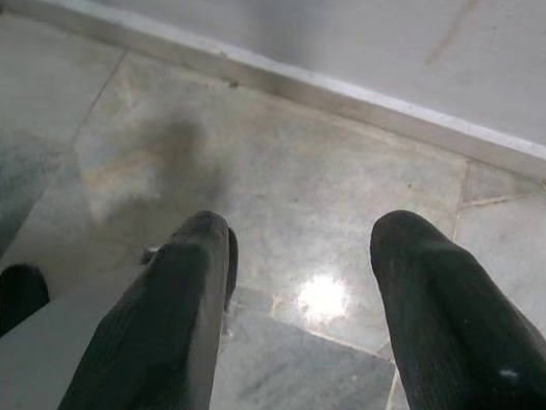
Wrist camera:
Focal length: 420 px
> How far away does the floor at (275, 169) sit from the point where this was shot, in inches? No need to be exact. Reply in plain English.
26 in from the camera.
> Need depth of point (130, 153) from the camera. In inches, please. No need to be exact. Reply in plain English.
Depth: 25 in.
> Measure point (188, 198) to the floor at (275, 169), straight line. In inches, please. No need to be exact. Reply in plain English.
About 6 in.
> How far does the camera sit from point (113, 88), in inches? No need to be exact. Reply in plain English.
25 in, roughly.
